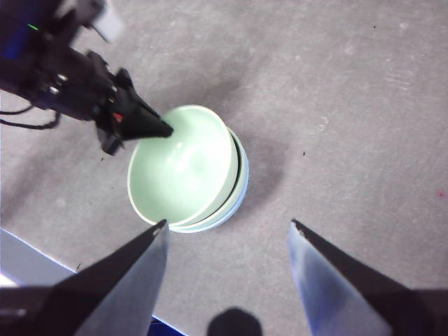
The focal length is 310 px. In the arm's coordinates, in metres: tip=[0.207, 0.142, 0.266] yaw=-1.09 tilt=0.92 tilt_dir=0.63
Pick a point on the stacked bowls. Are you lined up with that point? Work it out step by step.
Stacked bowls: at (186, 168)
Going straight down, the gripper lands at: (272, 313)
Gap right in the image ≈ -0.096 m
Gap up in the image ≈ 0.163 m
Image right, in the arm's axes = (cos(yaw), sin(yaw)) = (cos(-1.09), sin(-1.09)) = (0.462, -0.887)
Image up, in the arm's axes = (-sin(yaw), cos(yaw)) = (0.887, 0.462)
Move = gap right × image right + gap up × image up = -0.096 × (0.462, -0.887) + 0.163 × (0.887, 0.462) = (0.100, 0.160) m
New position = tip + move = (0.207, 0.142) + (0.100, 0.160) = (0.307, 0.302) m
Distance to move = √(0.100² + 0.160²) = 0.189 m
Lined up (within 0.02 m)? 0.189 ≥ 0.02, so no
